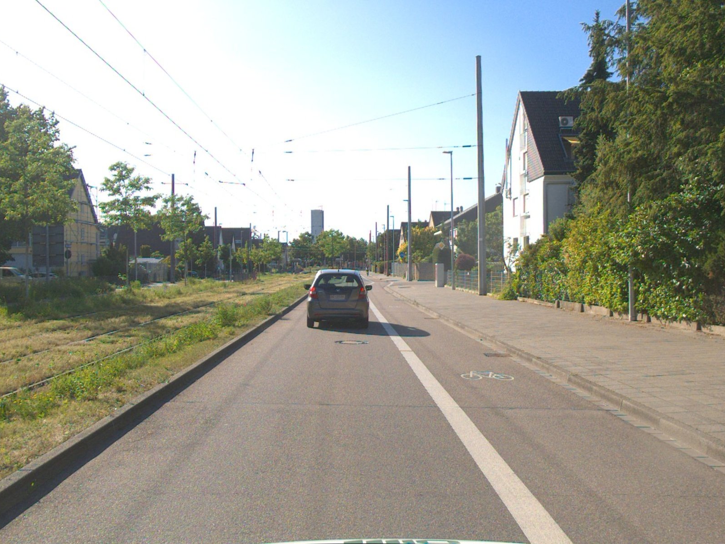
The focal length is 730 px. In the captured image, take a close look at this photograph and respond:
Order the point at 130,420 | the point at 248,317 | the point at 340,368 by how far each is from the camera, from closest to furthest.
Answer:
the point at 130,420, the point at 340,368, the point at 248,317

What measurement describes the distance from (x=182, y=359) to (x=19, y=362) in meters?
2.77

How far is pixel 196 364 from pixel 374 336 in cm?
691

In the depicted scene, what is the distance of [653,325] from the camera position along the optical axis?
16982 millimetres

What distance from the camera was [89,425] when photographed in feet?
21.5

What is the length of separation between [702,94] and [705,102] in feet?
1.23

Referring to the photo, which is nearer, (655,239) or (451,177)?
(655,239)

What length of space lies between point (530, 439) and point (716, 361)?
18.5ft

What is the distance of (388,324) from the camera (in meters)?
21.0

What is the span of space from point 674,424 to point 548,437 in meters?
1.34

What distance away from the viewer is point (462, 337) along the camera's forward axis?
1732cm

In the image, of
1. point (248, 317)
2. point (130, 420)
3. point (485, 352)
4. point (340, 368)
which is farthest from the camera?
point (248, 317)

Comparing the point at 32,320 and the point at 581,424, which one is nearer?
the point at 581,424

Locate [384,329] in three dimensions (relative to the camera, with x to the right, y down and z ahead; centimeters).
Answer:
(59, 147, 1970)

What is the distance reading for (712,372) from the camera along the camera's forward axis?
9.93 m

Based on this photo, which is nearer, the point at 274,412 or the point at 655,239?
the point at 274,412

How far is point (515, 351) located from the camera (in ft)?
45.3

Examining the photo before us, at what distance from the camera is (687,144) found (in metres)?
15.4

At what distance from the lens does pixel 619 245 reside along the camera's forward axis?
1774 centimetres

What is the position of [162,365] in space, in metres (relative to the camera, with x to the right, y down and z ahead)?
(-2.94, 1.30, 10.76)

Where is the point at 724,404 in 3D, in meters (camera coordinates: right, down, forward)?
(3.87, 1.34, 7.82)

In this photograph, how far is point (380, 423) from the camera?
24.1ft

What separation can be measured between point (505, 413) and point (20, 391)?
593 centimetres
